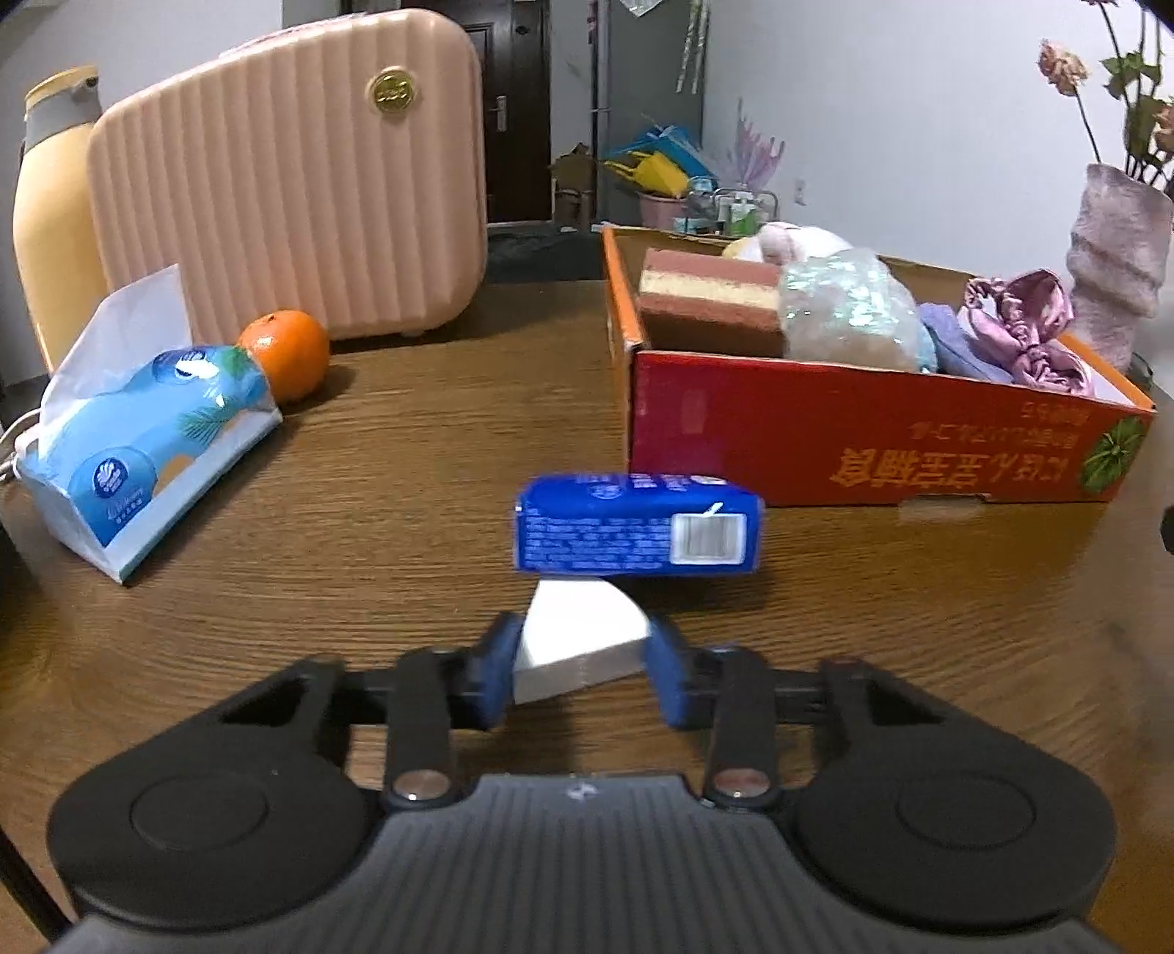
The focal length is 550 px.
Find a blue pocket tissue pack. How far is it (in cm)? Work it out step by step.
Location: (637, 534)
Endpoints: (513, 524), (762, 527)
Size in pixels = √((762 - 513)² + (527 - 524)²) = 249 px
Actual size ≈ 7.6 cm
Distance = focal length × actual size / size in pixels = 550 × 7.6 / 249 = 16.8 cm
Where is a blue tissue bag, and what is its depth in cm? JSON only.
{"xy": [147, 448], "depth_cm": 18.7}
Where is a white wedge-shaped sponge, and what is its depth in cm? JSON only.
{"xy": [580, 643], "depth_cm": 14.1}
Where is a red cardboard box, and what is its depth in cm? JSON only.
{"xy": [844, 441], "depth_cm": 20.4}
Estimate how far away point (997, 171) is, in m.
0.70
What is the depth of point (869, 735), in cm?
6.6
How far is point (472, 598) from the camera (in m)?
0.19
